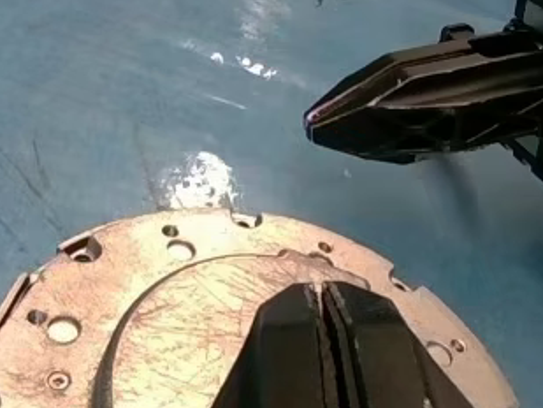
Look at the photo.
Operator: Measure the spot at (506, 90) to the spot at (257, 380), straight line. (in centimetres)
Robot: 14.1
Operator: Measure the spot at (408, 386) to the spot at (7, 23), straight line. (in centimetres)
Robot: 23.2
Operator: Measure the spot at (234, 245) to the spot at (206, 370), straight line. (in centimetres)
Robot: 3.1
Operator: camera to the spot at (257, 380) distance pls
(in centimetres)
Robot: 7.4
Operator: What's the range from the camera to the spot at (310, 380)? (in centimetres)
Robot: 7.4
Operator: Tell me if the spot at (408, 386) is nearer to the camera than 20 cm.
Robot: yes
